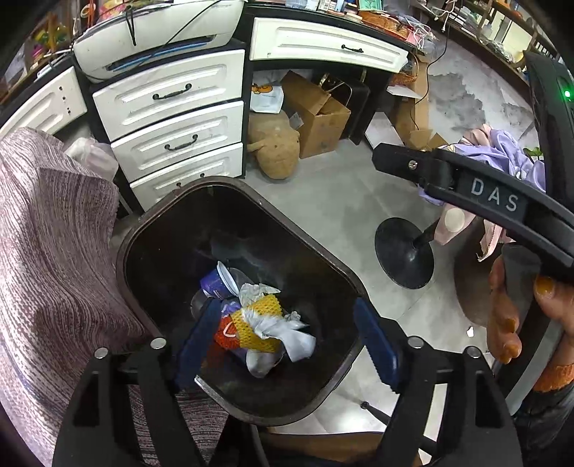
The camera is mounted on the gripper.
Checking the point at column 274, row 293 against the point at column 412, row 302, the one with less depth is the point at column 274, row 293.
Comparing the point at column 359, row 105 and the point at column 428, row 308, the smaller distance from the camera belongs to the point at column 428, row 308.
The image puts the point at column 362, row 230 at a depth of 0.947 m.
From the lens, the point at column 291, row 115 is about 0.940 m away.
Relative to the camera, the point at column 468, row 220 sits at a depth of 0.440 m.
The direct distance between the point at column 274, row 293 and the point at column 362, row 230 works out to 0.638 m.
